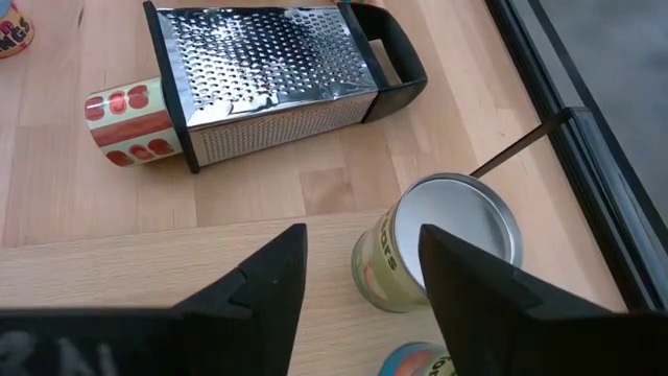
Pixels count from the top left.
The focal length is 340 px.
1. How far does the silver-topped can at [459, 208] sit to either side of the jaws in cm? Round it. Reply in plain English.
Should be 5 centimetres right.
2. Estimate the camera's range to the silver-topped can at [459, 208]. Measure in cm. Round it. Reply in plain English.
17 centimetres from the camera.
